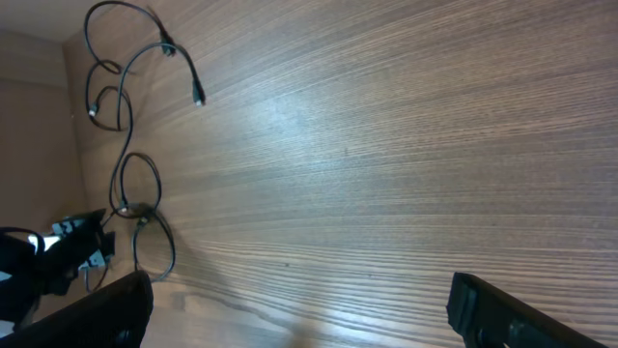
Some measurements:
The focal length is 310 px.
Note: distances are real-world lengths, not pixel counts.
Measured point to point, the point at (488,32) and the point at (154,321) are 0.802 meters apart.
Between the point at (154,321) and the point at (447,219), the lens is nearest to the point at (447,219).
Between the point at (472,316) and the point at (73,95), the nearer to the camera turns out to be the point at (472,316).
Measured from the camera, the point at (488,32) is 0.325 meters away.
